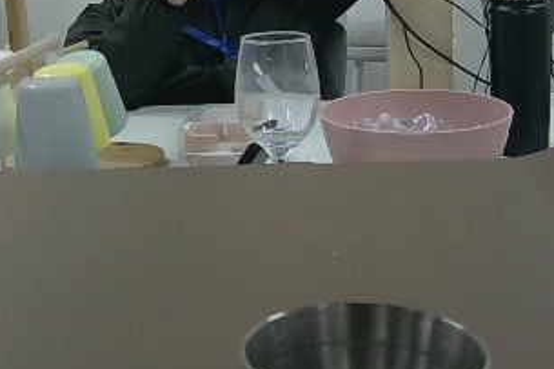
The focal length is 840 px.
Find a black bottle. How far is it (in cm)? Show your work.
Pixel: (518, 15)
Edge pixels: (491, 60), (551, 60)
Apparent size = 551 − 491 = 60 px
True size ≈ 6.9 cm
Depth = focal length × true size ÷ apparent size = 840 × 6.9 ÷ 60 = 96.6 cm
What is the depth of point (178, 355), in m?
0.395
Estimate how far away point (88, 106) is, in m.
0.821
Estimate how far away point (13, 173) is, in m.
0.688
